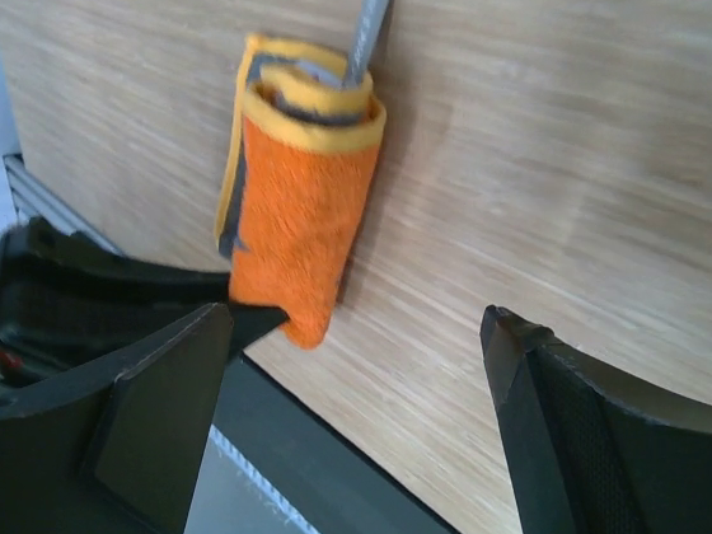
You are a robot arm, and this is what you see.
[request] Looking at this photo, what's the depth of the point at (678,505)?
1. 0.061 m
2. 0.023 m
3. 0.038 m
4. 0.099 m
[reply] 1.
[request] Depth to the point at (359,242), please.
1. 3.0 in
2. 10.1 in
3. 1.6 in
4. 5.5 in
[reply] 2.
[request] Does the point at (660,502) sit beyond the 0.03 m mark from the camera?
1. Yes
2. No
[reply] 1.
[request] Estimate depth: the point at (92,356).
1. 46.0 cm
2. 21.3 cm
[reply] 2.
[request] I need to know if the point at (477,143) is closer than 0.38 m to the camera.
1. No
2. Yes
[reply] 2.
